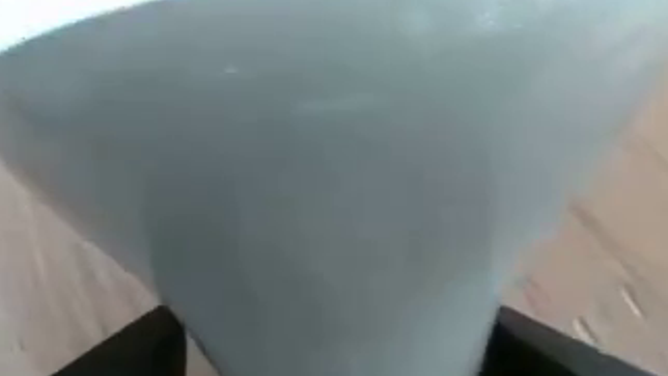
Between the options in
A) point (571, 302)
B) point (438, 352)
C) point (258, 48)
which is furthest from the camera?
point (571, 302)

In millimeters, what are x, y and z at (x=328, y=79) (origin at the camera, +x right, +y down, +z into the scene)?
(-1, -10, 66)

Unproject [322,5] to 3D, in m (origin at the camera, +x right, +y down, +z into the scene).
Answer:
(-0.001, -0.017, 0.064)

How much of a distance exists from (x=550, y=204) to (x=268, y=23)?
4.3 centimetres

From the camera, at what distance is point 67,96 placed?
2.70 inches

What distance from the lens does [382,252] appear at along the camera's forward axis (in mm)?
76

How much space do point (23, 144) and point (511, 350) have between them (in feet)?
0.220

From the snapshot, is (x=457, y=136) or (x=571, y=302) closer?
(x=457, y=136)

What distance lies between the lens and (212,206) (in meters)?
0.072

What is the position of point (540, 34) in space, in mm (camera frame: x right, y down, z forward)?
(20, -15, 70)

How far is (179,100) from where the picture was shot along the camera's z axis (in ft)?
0.219

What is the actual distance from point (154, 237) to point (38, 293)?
0.079 metres

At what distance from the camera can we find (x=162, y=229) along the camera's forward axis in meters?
0.075

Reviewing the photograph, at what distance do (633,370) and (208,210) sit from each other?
0.053 metres

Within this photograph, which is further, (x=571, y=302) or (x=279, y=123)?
(x=571, y=302)

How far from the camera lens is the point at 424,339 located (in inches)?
3.30

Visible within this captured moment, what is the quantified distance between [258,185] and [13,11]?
0.114ft

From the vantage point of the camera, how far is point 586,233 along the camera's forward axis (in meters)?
0.131

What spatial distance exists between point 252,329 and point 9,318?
0.085 meters

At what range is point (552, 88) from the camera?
7.3cm

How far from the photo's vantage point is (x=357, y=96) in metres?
0.067

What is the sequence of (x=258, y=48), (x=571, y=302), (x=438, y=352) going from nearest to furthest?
(x=258, y=48) → (x=438, y=352) → (x=571, y=302)
